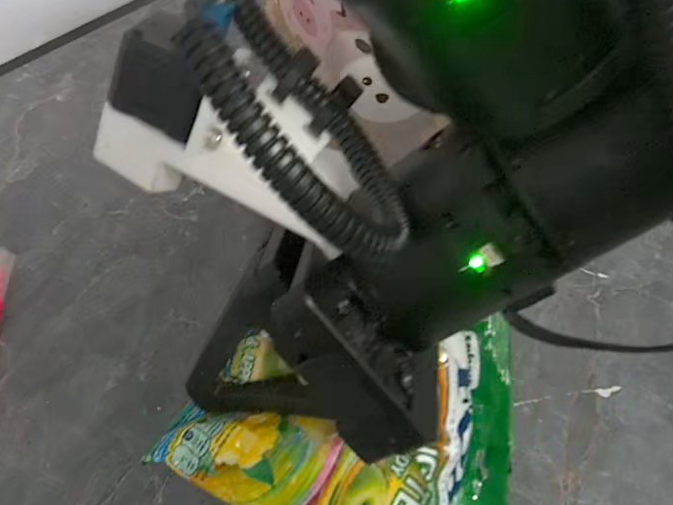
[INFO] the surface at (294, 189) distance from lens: 16.1 cm
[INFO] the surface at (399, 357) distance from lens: 21.7 cm
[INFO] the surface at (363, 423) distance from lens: 21.6 cm
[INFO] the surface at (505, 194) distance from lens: 18.9 cm
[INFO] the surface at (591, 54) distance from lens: 15.4 cm
